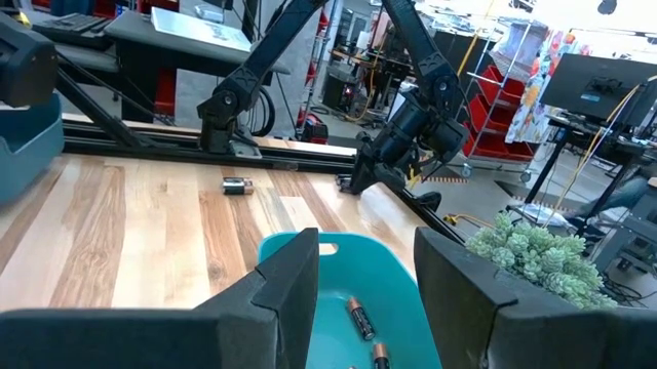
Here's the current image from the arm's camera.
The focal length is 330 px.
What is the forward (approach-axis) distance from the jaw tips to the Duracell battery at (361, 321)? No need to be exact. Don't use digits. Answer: eighteen centimetres
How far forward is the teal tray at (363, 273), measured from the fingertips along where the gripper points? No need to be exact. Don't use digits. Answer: twenty-two centimetres
